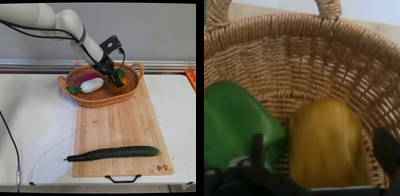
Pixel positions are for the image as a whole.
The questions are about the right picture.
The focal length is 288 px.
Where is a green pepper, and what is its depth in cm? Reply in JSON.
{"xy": [227, 118], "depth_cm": 23.1}
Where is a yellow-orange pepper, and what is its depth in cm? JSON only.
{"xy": [327, 137], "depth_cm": 20.6}
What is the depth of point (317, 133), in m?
0.210
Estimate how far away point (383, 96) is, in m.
0.247
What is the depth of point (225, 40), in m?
0.255
